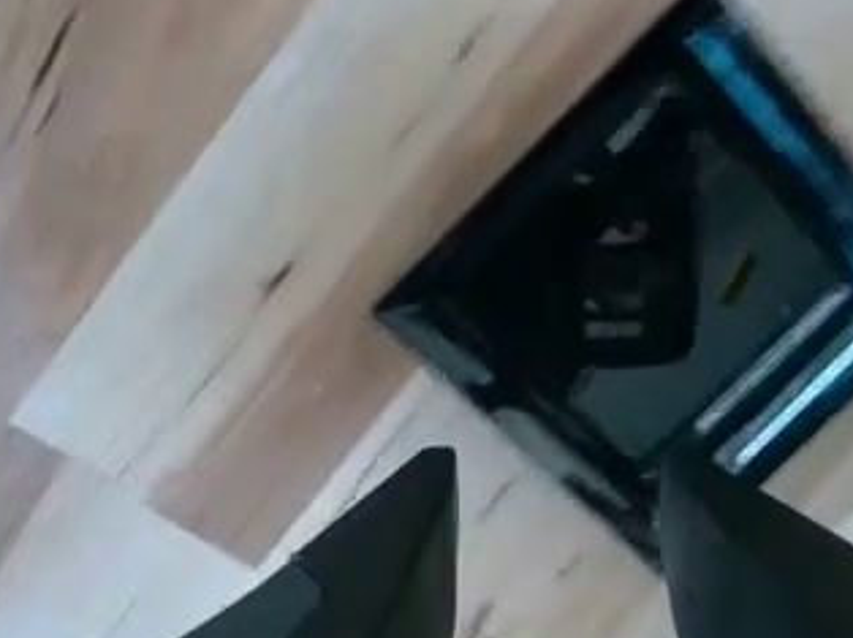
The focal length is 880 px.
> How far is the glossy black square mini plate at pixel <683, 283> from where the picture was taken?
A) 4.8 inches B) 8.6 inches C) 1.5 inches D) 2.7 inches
A
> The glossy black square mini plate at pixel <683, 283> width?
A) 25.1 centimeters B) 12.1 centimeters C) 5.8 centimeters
C
